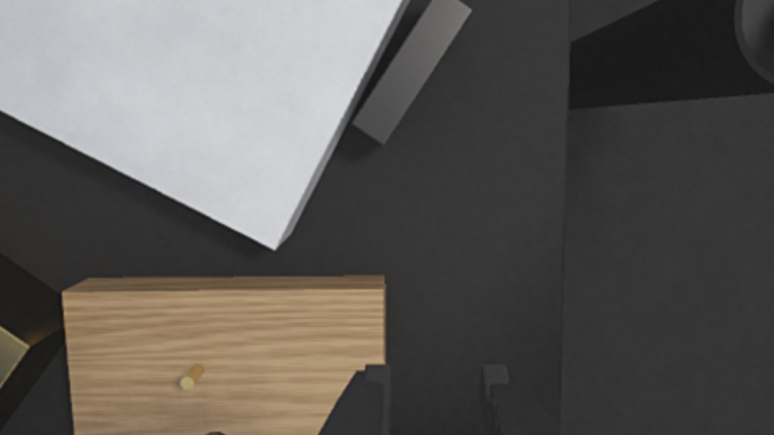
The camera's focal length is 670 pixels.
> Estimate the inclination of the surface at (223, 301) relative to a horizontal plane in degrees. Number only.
0
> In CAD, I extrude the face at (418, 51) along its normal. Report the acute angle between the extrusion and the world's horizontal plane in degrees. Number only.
90
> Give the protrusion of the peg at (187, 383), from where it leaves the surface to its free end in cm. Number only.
2.2
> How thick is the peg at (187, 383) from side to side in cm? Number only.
0.7
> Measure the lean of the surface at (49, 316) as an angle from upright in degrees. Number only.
0
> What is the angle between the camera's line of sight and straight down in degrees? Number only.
8
